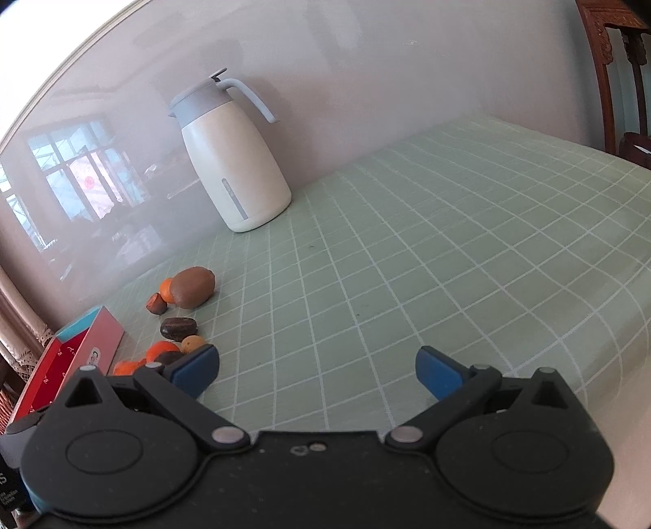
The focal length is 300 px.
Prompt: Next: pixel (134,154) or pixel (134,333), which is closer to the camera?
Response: pixel (134,333)

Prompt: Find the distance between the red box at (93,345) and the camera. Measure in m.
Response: 0.335 m

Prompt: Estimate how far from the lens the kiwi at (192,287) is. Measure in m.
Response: 0.353 m

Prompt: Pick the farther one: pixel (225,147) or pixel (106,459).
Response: pixel (225,147)

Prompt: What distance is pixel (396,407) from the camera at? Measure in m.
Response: 0.161 m

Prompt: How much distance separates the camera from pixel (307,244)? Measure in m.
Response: 0.378 m

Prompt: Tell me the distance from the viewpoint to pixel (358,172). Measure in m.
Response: 0.512 m

